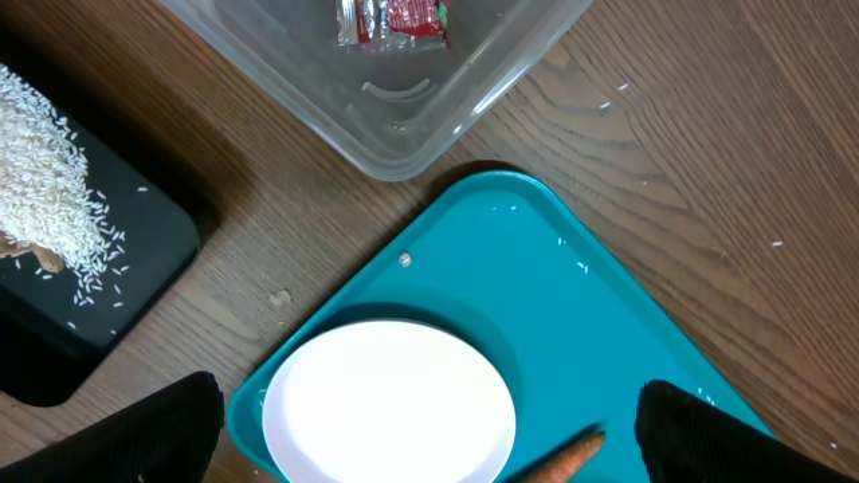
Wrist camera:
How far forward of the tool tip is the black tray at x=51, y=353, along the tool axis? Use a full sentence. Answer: Moving straight along its axis, the tool tip reaches the level of the black tray after 17.6 cm.
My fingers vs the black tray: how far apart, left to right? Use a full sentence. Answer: The lateral move that lines the hand up with the black tray is 27.7 cm left.
